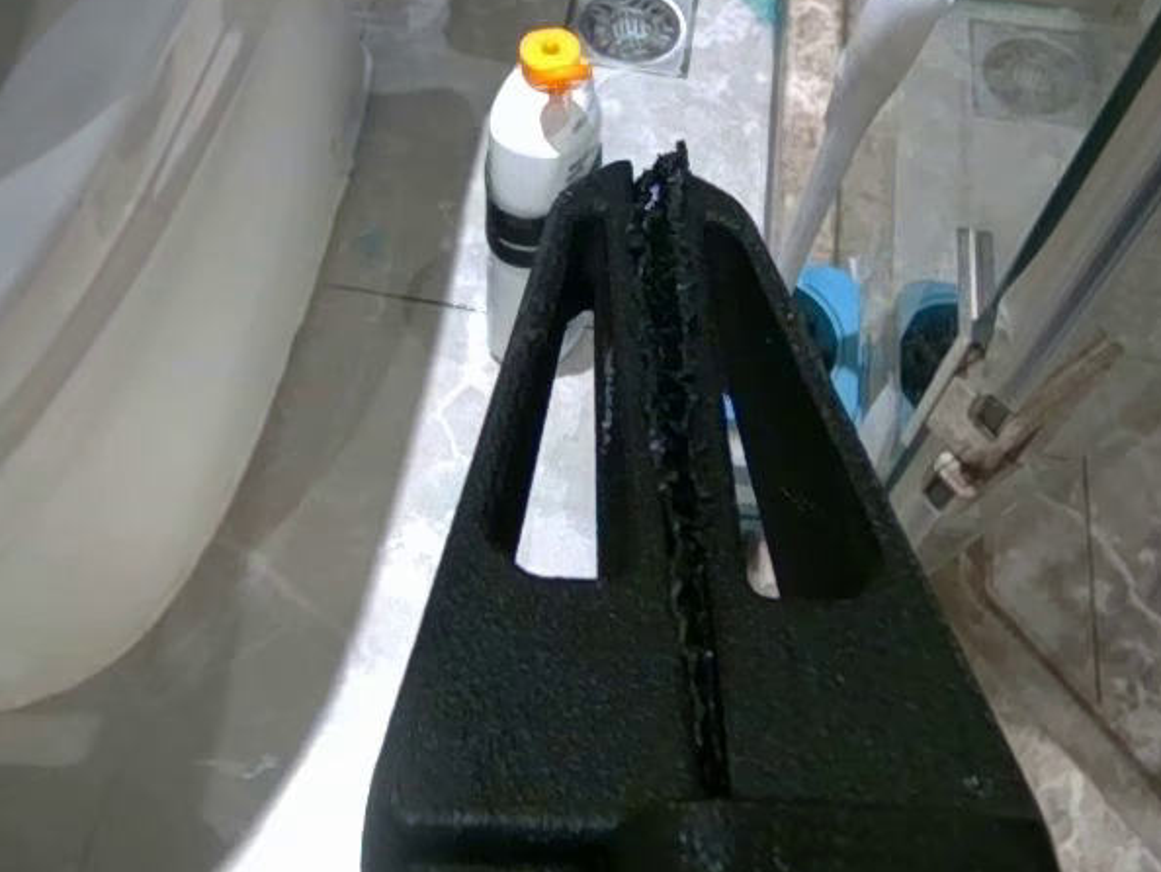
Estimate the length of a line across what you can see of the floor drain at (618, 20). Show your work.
True size ≈ 9.2 cm
Edge pixels: (570, 13), (686, 30)
Apparent size = √((686 - 570)² + (30 - 13)²) = 117 px
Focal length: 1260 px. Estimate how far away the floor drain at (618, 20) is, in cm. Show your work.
Distance from the camera = focal length × true size / apparent size = 1260 × 9.2 / 117 = 99.1 cm
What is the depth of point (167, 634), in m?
0.733
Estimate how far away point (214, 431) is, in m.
0.755
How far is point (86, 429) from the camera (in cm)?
62.2
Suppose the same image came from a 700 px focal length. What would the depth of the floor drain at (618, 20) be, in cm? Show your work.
Distance from the camera = focal length × true size / apparent size = 700 × 9.2 / 117 = 55.0 cm
